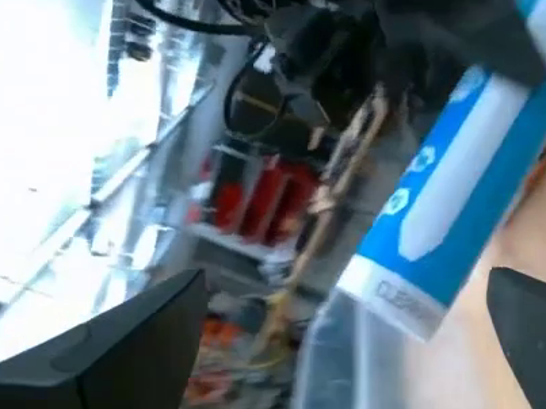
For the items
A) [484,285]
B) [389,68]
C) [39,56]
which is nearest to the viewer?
[389,68]

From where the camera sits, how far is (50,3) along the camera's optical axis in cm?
340.9

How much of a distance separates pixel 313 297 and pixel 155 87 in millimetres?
2984

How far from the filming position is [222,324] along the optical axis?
9.970ft

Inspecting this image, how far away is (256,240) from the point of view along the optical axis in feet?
17.188

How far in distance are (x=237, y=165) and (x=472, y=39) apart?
4.894 metres

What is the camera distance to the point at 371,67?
270 mm

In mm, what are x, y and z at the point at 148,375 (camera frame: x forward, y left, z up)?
(78, 22, -30)

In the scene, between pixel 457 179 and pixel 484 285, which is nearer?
pixel 457 179

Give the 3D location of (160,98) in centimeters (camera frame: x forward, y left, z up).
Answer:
(493.5, 121.5, 116.0)

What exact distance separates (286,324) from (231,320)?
0.503m

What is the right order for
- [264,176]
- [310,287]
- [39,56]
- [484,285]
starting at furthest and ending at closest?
[264,176] → [39,56] → [310,287] → [484,285]

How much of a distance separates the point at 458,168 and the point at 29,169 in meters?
4.273

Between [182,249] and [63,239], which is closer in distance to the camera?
[63,239]

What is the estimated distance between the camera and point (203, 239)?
5.456m

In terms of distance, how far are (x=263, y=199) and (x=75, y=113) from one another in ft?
6.759

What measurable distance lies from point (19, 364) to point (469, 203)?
15.6 cm

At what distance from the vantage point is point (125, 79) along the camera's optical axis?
4.408m

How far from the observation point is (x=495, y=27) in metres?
0.175

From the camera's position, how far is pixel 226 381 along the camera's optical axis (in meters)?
3.183

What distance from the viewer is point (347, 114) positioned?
27.4cm

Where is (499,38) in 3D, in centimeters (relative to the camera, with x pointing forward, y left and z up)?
(17.4, -9.3, 6.9)

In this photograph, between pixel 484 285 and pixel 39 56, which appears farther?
pixel 39 56
